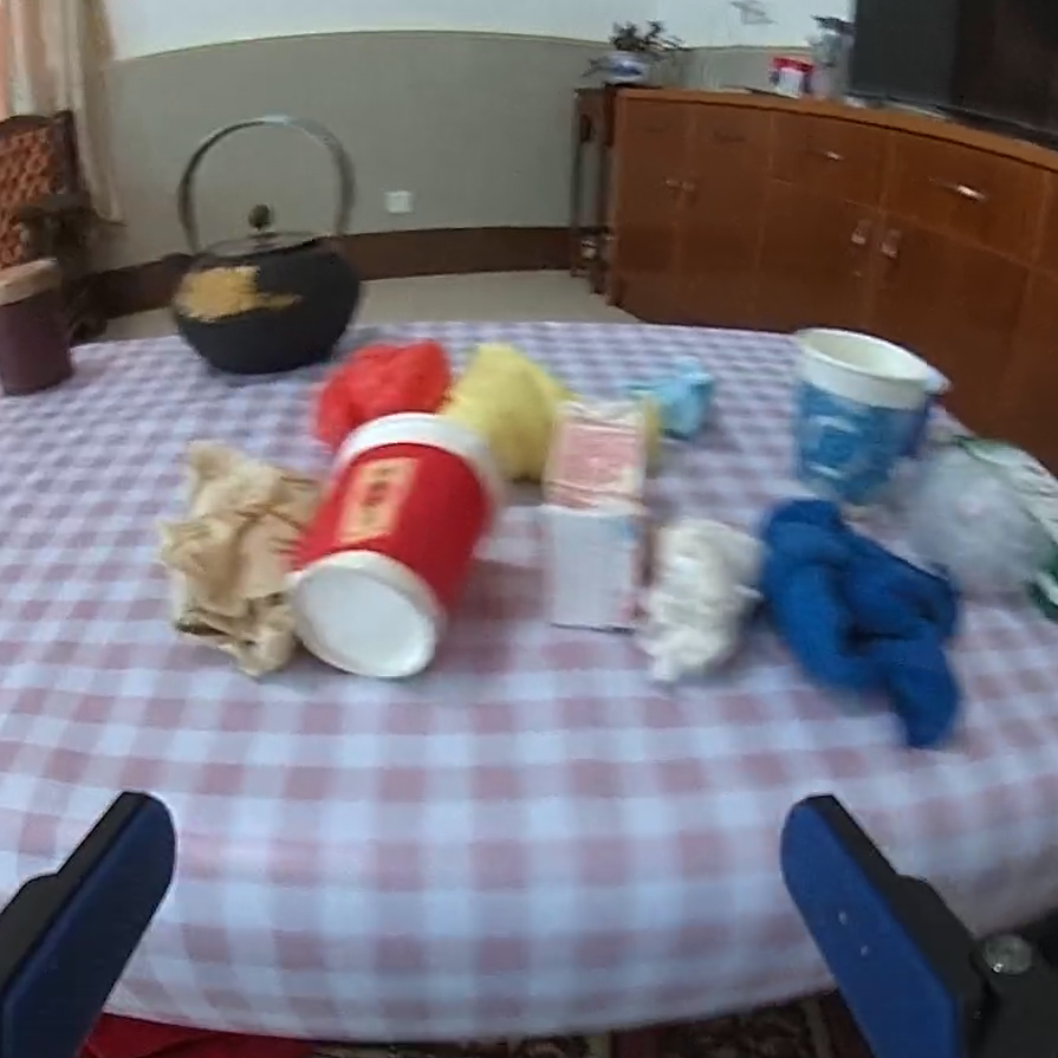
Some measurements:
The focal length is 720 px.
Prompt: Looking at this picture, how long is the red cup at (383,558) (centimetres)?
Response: 9.9 centimetres

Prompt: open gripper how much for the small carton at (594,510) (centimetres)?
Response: 3.7 centimetres

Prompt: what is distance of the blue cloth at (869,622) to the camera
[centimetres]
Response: 23.3 centimetres

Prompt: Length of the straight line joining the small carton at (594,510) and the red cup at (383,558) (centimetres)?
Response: 7.6 centimetres

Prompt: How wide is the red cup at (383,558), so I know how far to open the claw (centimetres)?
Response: 5.6 centimetres

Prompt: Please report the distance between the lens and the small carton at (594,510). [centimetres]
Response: 24.9 centimetres

